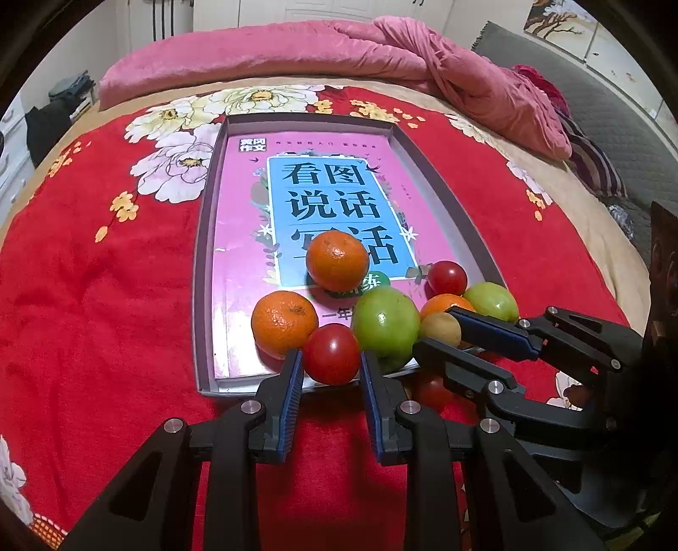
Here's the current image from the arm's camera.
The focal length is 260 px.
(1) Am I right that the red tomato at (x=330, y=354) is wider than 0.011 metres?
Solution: yes
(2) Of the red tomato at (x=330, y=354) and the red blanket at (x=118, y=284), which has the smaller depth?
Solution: the red tomato
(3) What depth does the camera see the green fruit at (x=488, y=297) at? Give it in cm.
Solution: 16.4 centimetres
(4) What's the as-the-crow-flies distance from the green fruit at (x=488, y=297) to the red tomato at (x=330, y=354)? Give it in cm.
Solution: 12.6 centimetres
